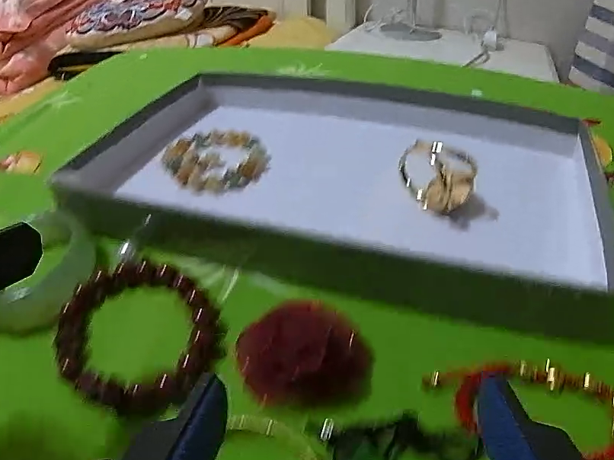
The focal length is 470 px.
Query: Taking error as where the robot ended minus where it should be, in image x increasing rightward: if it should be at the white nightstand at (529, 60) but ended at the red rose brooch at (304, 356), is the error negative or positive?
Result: negative
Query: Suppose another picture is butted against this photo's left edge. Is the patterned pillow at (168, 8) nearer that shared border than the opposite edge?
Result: yes
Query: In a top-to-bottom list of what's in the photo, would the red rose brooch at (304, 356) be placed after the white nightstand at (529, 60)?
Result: yes
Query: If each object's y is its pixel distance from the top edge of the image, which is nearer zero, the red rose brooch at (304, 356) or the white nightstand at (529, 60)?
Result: the white nightstand
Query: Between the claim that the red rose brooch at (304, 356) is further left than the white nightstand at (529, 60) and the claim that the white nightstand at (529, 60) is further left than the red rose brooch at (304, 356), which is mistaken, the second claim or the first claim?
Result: the second claim
